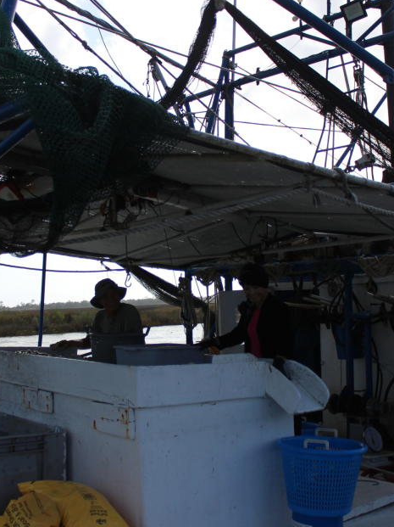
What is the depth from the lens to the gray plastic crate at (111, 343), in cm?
379.1
